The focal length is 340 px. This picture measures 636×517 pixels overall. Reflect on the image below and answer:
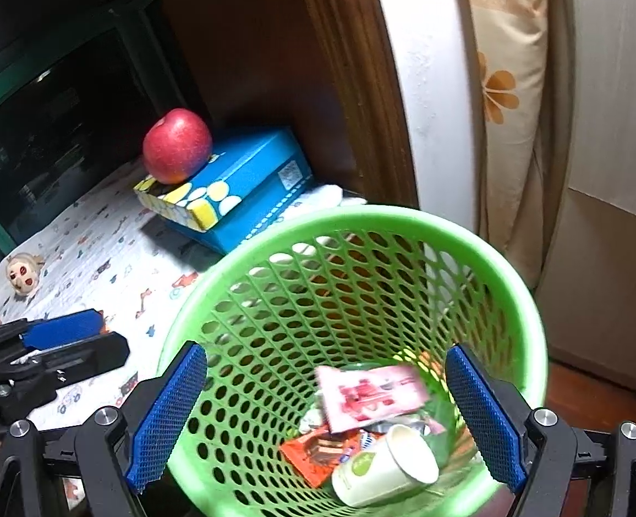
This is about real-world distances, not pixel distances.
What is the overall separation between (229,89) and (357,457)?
0.474 m

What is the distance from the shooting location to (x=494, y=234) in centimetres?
69.2

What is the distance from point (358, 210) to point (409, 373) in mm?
214

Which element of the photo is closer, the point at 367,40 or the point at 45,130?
the point at 367,40

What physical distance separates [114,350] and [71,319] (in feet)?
0.254

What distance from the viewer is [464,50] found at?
1.519 ft

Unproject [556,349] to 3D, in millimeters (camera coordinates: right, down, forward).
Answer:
(563, 218, 639)

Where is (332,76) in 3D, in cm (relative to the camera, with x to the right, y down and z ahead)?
(1.3, -17.5, 29.3)

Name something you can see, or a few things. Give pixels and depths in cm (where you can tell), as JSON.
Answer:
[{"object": "red apple", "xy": [177, 145], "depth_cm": 34.2}, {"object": "pink snack wrapper", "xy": [372, 394], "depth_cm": 34.7}, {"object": "orange chocolate wrapper", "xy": [320, 452], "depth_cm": 31.9}, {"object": "blue tissue box", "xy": [235, 185], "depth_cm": 34.4}, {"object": "small doll", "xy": [23, 273]}, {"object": "white paper cup", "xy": [383, 466], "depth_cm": 24.9}]

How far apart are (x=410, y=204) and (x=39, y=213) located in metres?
0.914

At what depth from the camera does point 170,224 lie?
0.477 metres

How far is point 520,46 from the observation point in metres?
0.364

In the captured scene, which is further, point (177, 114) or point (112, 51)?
point (112, 51)

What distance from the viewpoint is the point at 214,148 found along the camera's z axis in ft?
1.392

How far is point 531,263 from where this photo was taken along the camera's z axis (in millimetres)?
760

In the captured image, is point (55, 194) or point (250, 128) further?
point (55, 194)

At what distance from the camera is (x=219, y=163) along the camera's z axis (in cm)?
37.3

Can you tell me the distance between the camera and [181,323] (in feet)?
0.847
